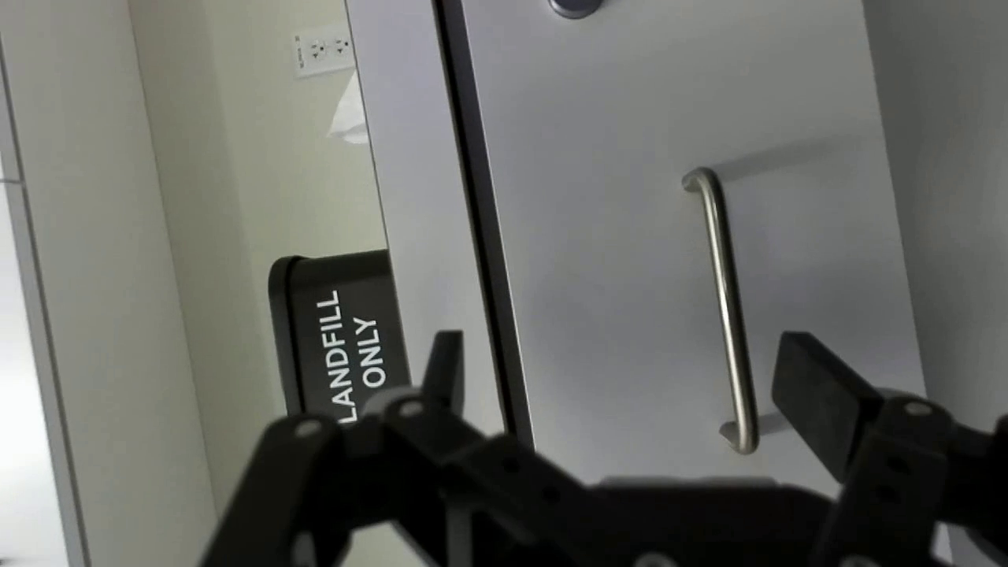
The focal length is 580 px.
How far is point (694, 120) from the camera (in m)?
0.239
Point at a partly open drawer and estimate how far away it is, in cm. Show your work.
Location: (631, 261)
Edge pixels: (506, 269), (894, 205)
Apparent span = √((894 - 506)² + (269 - 205)²) = 393 px
Real span ≈ 15.9 cm
Depth = focal length × real span / apparent span = 580 × 15.9 / 393 = 23.5 cm
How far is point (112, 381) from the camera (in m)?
0.687
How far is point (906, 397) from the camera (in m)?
0.119
